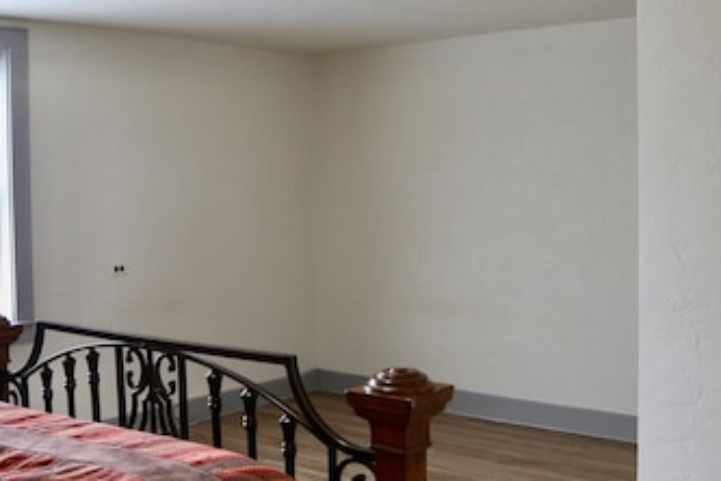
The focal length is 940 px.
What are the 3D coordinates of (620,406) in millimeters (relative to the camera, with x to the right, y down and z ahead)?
(1461, 937, 5505)

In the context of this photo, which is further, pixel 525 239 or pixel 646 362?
pixel 525 239

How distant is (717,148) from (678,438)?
1066 millimetres

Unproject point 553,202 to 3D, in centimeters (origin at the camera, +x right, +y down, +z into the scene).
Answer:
(112, -22, 566)

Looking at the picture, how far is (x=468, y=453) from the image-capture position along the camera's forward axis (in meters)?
5.20

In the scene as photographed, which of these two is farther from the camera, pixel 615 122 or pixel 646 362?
pixel 615 122

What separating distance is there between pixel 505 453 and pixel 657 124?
2.29 metres

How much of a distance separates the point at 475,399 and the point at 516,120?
5.75 feet

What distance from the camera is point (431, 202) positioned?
613 cm

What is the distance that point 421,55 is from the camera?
20.0ft

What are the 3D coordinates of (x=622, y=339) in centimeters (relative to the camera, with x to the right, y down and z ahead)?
(147, 55, 547)

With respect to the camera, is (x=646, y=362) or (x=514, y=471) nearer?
(x=646, y=362)

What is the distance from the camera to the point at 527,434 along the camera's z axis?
562cm

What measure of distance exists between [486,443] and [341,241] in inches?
72.6

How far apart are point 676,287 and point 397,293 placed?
293cm

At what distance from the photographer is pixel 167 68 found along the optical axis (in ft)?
18.3

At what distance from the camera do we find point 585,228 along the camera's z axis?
557 centimetres

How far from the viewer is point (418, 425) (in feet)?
7.00

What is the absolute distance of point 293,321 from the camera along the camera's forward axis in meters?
6.55

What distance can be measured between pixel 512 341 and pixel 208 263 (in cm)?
194

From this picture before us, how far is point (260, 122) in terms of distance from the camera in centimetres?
623

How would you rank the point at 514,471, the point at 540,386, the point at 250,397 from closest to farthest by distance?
the point at 250,397 → the point at 514,471 → the point at 540,386

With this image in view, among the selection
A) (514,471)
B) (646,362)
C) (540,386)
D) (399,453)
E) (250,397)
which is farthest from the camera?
(540,386)
